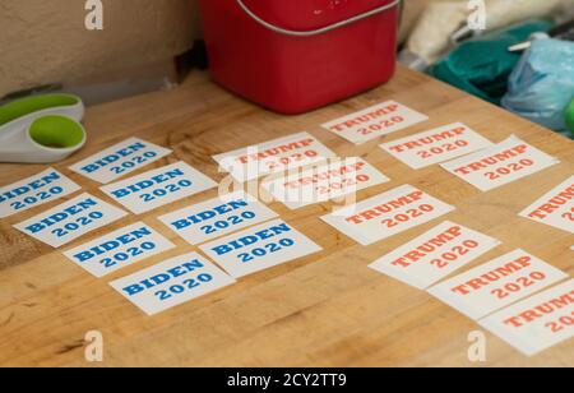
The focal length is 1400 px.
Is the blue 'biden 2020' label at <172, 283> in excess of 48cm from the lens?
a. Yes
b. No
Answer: a
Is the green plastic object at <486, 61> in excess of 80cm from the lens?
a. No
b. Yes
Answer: b
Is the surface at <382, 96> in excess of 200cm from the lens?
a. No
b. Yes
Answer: a
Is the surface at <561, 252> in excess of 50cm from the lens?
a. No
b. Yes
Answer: b
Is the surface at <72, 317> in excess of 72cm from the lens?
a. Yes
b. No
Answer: a
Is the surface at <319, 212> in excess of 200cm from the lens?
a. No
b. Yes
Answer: a
